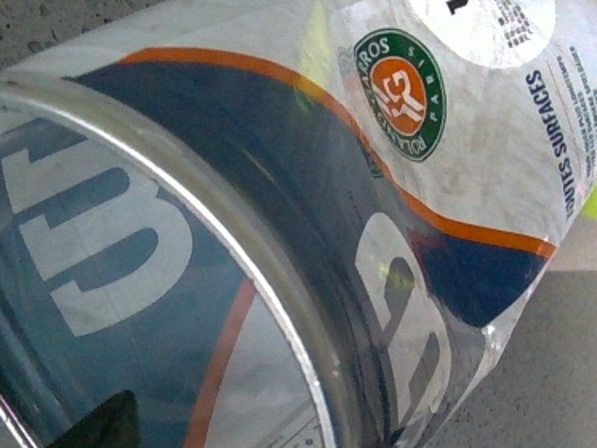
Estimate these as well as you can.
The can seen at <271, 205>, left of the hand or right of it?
Left.

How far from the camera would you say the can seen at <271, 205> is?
Approx. 3 in.

